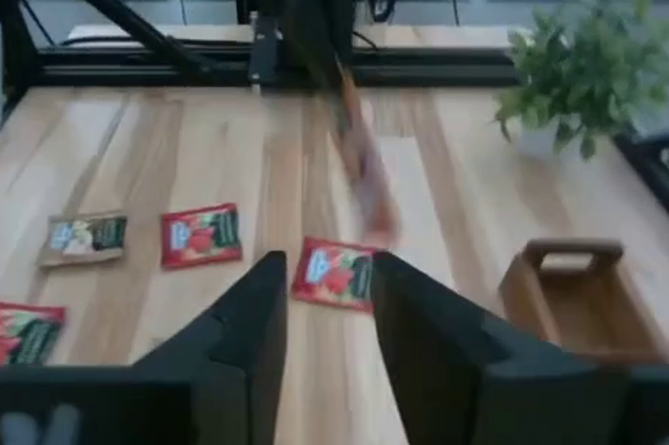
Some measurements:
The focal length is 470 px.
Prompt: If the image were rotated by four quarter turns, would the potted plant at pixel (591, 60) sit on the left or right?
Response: Right

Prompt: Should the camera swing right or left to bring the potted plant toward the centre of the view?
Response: Right

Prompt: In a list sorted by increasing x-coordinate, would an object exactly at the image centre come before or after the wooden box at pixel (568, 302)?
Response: Before

